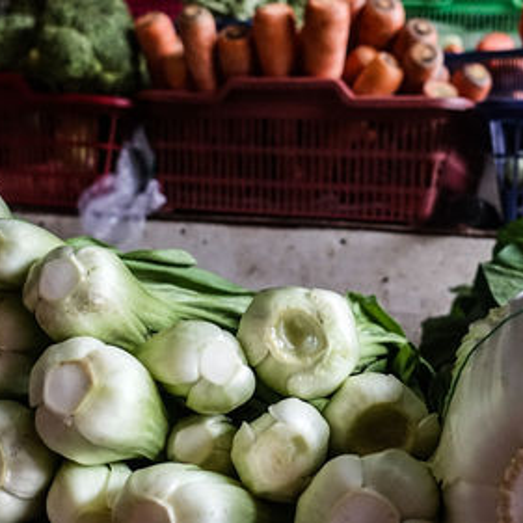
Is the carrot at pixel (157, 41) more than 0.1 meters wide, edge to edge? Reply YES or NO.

NO

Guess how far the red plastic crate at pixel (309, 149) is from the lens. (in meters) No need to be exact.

1.3 meters

